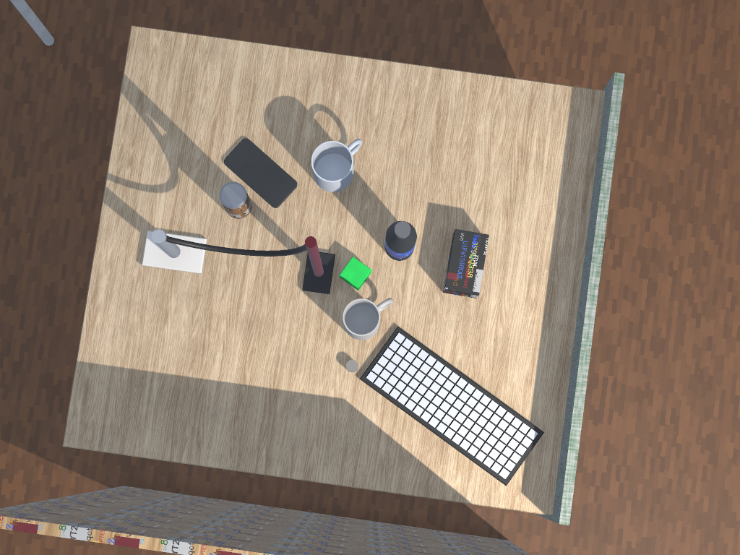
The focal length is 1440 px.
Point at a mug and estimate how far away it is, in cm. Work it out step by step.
Location: (363, 318)
Edge pixels: (347, 305), (379, 322)
Apparent span = √((379 − 347)² + (322 − 305)²) = 36 px
Real span ≈ 7.3 cm
Depth = focal length × real span / apparent span = 1440 × 7.3 / 36 = 292.0 cm
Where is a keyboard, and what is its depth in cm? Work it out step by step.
Location: (452, 405)
Edge pixels: (378, 352), (524, 458)
Apparent span = √((524 − 378)² + (458 − 352)²) = 180 px
Real span ≈ 35.7 cm
Depth = focal length × real span / apparent span = 1440 × 35.7 / 180 = 285.6 cm
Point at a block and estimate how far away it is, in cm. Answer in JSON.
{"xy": [355, 273], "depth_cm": 284.7}
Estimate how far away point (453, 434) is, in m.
2.841
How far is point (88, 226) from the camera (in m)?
3.816
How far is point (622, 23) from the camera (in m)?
3.885
